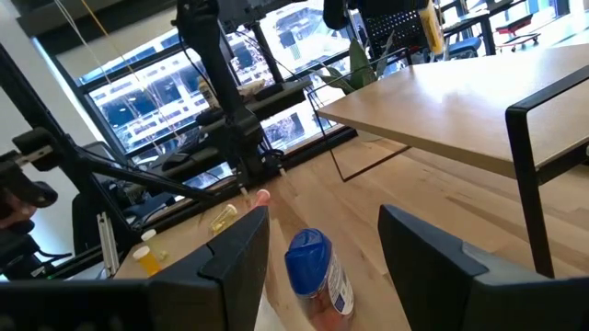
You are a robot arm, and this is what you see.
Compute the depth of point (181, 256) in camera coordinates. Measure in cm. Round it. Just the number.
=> 56
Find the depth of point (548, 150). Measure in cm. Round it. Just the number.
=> 15
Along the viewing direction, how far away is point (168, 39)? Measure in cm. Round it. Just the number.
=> 284
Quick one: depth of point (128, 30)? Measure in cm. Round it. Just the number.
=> 275
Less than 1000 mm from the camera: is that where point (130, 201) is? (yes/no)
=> Yes.
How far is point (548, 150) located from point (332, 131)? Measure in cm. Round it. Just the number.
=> 68
